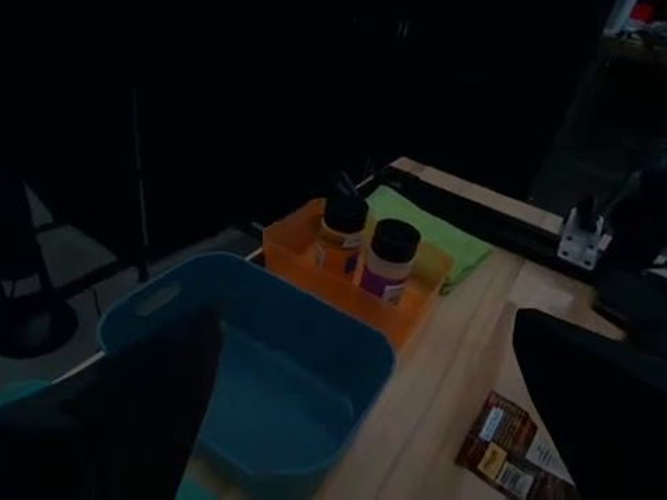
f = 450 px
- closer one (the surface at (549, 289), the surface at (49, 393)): surface at (49, 393)
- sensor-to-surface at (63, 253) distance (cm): 181.2
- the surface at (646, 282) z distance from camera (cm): 61.3
